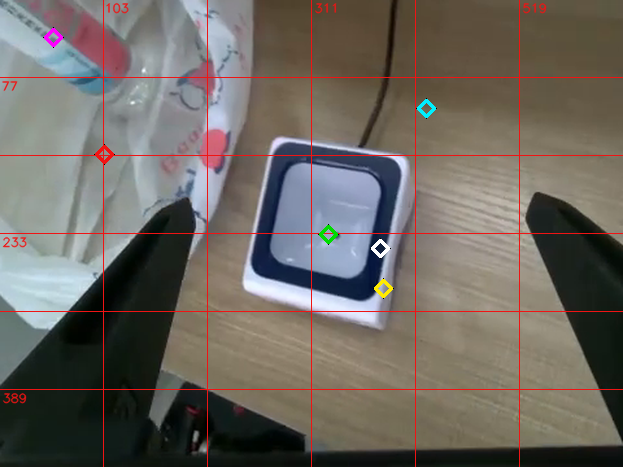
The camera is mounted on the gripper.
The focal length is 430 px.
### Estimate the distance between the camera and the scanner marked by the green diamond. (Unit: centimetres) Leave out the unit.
26.8

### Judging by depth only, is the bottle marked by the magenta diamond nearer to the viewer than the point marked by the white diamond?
no

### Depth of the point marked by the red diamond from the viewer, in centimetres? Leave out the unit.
39.0

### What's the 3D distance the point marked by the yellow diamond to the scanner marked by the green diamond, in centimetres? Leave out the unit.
4.8

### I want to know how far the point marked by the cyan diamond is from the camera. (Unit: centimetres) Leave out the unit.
33.4

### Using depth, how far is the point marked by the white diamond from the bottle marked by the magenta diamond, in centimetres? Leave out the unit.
26.7

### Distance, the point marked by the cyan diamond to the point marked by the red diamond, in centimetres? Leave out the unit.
28.6

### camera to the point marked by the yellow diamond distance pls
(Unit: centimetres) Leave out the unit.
25.6

